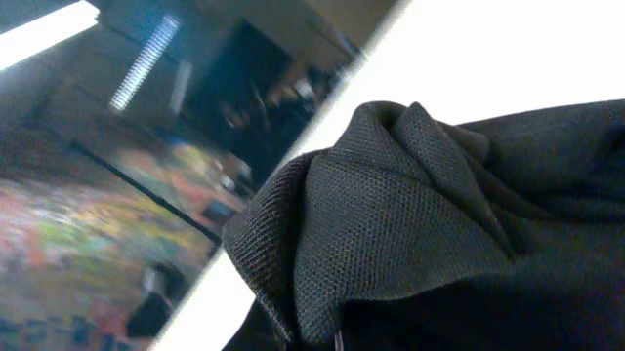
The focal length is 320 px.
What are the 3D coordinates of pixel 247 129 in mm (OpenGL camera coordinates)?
(-387, 281, -1977)

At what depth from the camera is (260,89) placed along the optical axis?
1.982 m

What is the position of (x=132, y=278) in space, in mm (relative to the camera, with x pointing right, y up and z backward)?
(-1021, -601, -1810)

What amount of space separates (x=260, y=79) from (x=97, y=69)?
3.153 feet

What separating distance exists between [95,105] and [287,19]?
4.173 ft

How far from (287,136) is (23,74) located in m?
1.536

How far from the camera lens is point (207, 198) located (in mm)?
1952

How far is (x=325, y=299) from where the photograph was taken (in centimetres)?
6.8

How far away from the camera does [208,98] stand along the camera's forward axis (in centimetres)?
194.9

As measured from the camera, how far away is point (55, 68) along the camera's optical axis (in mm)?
1821

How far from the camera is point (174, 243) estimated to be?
6.183 feet

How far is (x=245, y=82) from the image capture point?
197.2 centimetres

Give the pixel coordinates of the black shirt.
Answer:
[410,224]

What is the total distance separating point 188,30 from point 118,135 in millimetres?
762

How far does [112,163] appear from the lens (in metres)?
1.853

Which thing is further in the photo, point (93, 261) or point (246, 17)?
point (246, 17)
